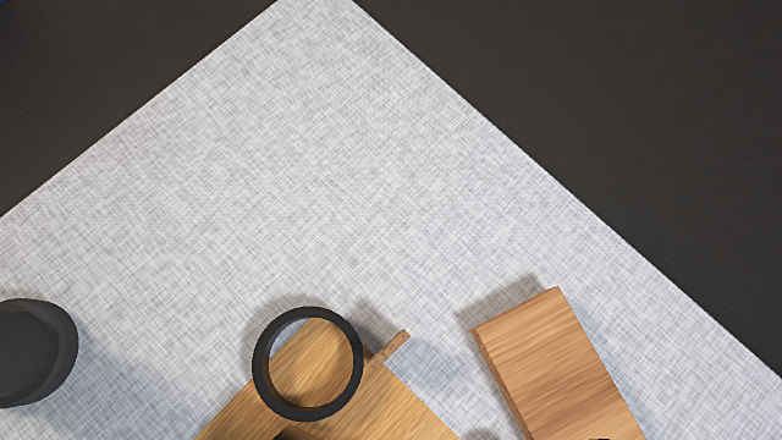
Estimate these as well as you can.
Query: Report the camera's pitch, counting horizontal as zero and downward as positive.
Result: 75°
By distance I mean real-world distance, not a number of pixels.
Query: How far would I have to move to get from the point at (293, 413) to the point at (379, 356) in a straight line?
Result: 8.9 centimeters
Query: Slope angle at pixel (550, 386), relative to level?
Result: 0°
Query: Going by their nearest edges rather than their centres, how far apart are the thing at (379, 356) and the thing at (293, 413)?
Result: 0.4 centimeters
